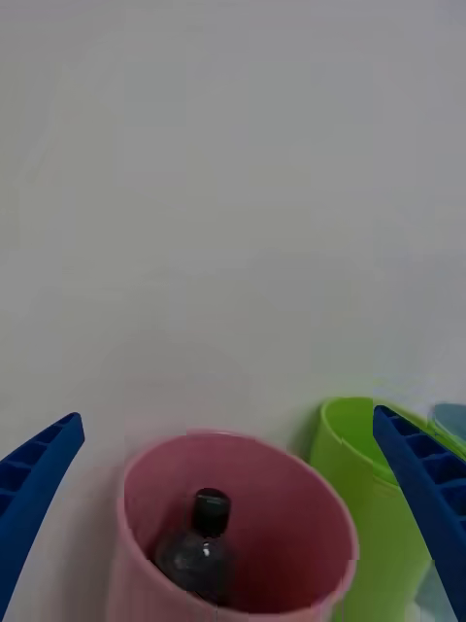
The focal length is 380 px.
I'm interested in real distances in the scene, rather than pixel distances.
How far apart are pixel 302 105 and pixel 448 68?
7.68 inches

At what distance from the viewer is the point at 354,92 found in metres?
0.330

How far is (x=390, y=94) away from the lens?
353 mm

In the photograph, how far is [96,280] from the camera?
10.00 inches

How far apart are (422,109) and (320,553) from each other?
0.418 m

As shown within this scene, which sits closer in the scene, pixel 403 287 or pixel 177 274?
pixel 177 274

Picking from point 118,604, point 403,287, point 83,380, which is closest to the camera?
point 118,604

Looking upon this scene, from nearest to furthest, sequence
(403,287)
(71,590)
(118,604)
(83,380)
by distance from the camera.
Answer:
(118,604)
(83,380)
(71,590)
(403,287)

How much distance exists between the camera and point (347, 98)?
0.327m

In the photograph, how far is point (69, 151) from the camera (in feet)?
0.726

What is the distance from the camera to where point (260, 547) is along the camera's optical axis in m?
0.341

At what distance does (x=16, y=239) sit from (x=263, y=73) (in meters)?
0.207

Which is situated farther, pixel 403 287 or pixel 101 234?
pixel 403 287

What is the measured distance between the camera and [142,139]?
24.2 centimetres

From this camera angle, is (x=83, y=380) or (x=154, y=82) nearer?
(x=154, y=82)

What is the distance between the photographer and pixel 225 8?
24.8cm

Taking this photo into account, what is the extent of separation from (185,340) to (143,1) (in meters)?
0.225

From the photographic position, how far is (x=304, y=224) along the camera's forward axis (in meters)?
0.342

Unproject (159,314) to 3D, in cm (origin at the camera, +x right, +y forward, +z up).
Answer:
(-5.5, 29.0, -0.1)

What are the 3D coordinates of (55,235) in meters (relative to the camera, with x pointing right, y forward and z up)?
(-0.107, 0.232, 0.047)

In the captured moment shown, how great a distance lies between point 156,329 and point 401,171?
300 millimetres

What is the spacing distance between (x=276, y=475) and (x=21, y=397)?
0.215 m

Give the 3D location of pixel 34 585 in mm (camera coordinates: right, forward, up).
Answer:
(-158, 304, -219)
